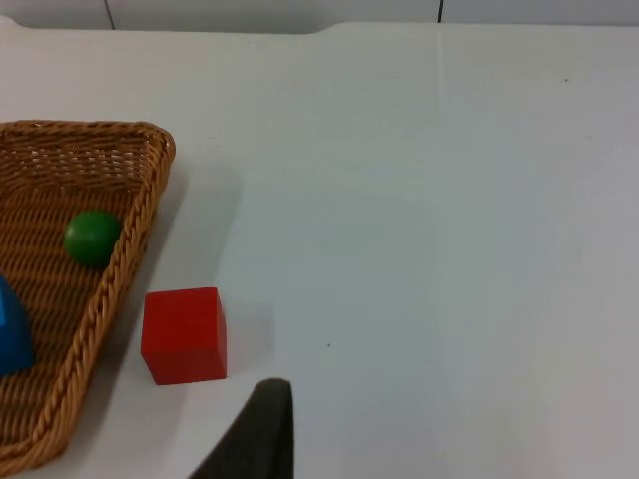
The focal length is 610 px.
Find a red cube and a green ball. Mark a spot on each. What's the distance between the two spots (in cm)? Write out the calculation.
Red cube: at (184, 334), depth ≈ 40.1 cm
Green ball: at (91, 238), depth ≈ 45.2 cm
Gap in the image plane ≈ 10.3 cm
Depth gap = 45.2 - 40.1 = 5.1 cm
Total distance = √(gap in the image plane² + depth gap²) = √(10.3² + 5.1²) = 11.5 cm
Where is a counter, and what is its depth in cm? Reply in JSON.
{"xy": [448, 201], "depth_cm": 54.2}
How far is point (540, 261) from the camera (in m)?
0.496
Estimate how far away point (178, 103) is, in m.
0.640
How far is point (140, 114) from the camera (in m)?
0.629
